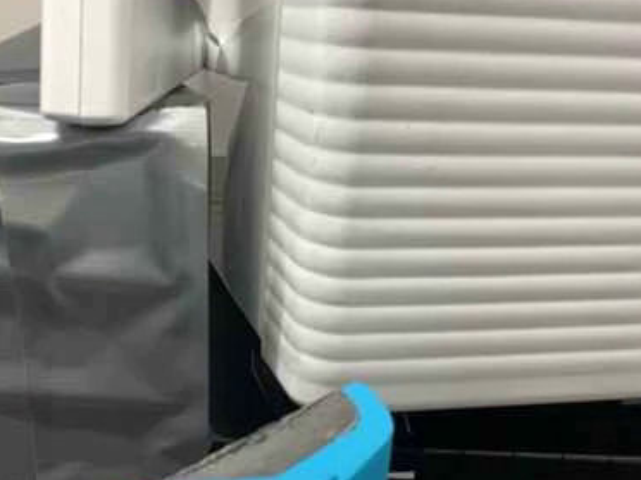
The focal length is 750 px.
lens-to-spot at pixel 512,200 distance:
18.8 cm.
3D distance between the spot at pixel 169,434 and the spot at pixel 593,277:
12.6 cm.
the spot at pixel 21,303 distance from lens:
20.4 cm.
